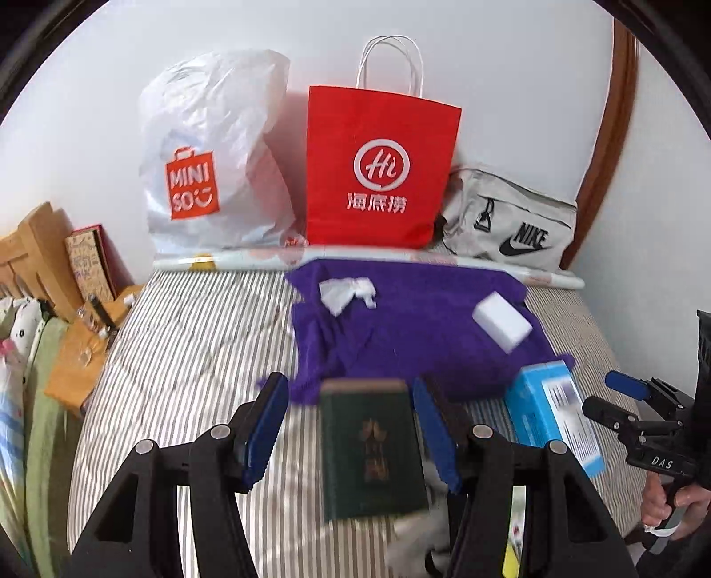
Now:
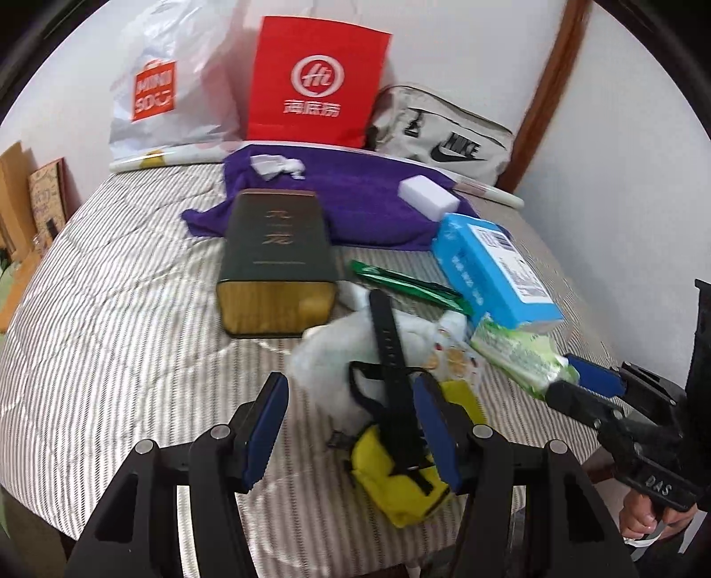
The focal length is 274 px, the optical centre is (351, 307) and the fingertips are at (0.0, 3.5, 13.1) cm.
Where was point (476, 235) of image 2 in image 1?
[547, 397]
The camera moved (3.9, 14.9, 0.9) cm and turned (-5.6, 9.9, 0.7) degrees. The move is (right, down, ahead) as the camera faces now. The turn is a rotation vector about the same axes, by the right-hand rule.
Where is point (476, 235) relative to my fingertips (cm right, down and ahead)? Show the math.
Same point in image 1: (547, 397)
Lens distortion: too large to triangulate
Depth by eye ≈ 26.5 cm
Right of the camera ≈ 13.4 cm
Down from the camera ≈ -7.8 cm
From the fingertips = (right, down, depth) - fingertips = (13.4, -7.8, 26.5) - (0.0, 3.5, 13.1) = (13.4, -11.3, 13.4) cm
If I closed now, would that point be between the fingertips? no
